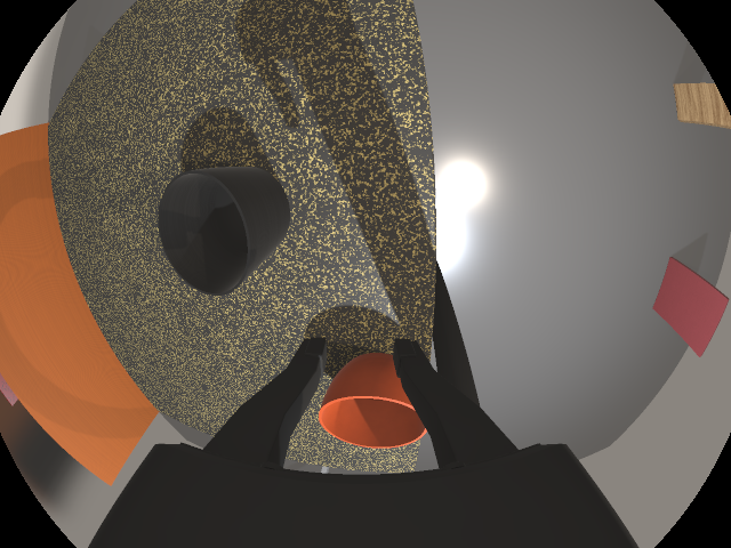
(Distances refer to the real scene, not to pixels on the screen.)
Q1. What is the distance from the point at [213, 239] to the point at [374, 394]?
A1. 242 mm

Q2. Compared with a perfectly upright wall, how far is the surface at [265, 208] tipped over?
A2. 3°

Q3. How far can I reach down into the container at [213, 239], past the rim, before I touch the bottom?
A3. 83 mm

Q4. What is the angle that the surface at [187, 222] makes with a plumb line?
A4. 3°

